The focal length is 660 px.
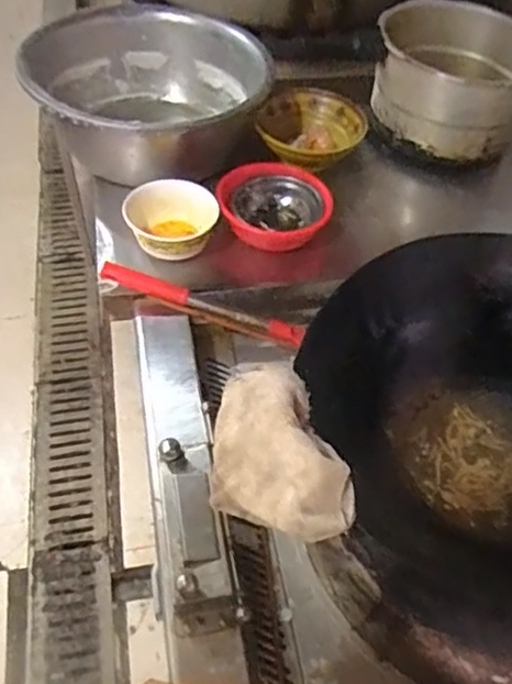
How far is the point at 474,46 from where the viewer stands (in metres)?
1.22

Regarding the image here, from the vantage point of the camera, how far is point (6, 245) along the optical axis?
2.09m

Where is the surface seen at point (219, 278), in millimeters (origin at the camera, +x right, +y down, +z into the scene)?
(-56, -96, 1034)

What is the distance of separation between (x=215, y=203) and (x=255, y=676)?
0.69 meters

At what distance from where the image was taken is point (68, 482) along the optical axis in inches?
65.19

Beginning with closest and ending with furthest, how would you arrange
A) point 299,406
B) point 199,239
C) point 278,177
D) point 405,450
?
1. point 299,406
2. point 405,450
3. point 199,239
4. point 278,177

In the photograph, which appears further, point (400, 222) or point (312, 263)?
point (400, 222)

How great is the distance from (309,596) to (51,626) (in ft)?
2.97

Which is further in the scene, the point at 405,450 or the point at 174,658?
the point at 405,450

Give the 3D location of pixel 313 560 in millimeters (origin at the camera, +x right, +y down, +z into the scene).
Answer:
(69, 261, 771)

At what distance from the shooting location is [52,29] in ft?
3.71

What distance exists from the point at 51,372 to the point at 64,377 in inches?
1.68

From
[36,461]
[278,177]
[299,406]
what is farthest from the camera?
[36,461]

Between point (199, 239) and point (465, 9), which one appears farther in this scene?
point (465, 9)

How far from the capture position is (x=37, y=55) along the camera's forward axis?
1148mm

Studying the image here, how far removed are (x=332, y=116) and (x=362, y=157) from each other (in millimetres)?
88

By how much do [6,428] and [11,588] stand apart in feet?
1.38

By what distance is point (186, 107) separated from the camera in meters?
1.27

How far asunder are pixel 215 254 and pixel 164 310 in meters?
0.13

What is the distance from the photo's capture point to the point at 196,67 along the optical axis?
48.49 inches

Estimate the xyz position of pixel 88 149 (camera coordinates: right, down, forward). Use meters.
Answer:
(-0.256, -0.295, 1.053)

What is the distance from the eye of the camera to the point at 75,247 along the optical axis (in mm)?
2102

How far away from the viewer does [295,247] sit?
1059mm
